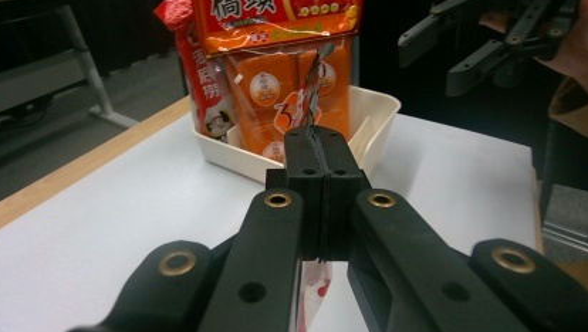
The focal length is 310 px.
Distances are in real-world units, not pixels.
How much distance lies between point (575, 84) and point (81, 205), point to point? Reply in plain English. Answer: Around 0.557m.
Looking at this photo, what's the depth of point (509, 249)? Reply in plain English. Answer: Point (509, 249) sits about 0.061m away.
In this picture, how far from the camera is point (129, 17)? Reply in plain English. Answer: Somewhere near 2.160m.
Can you see whether point (286, 94) or point (51, 70) is farther from the camera? Reply in plain English. Answer: The farther one is point (51, 70).
